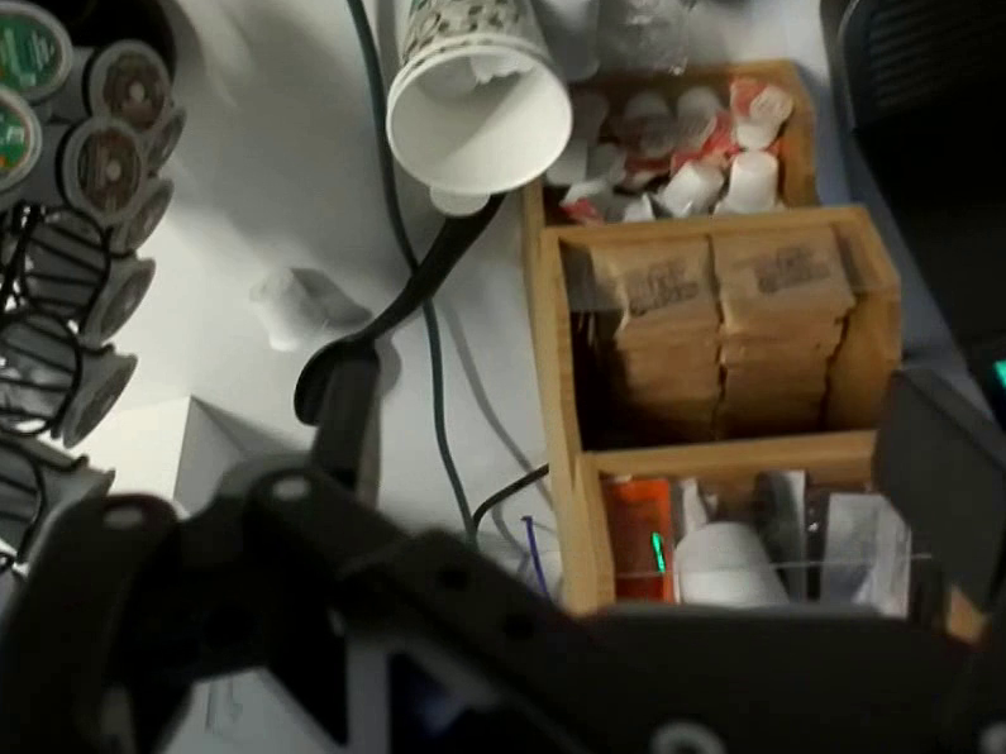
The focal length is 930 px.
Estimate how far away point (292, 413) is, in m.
0.838
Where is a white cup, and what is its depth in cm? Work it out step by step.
Position in the image: (476, 94)
Edges: (387, 107), (544, 44)
Size in the image = √((544 − 387)² + (107 − 44)²) = 169 px
Actual size ≈ 8.1 cm
Distance = focal length × actual size / size in the image = 930 × 8.1 / 169 = 44.6 cm
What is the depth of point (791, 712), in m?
0.083
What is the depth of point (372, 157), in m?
0.613
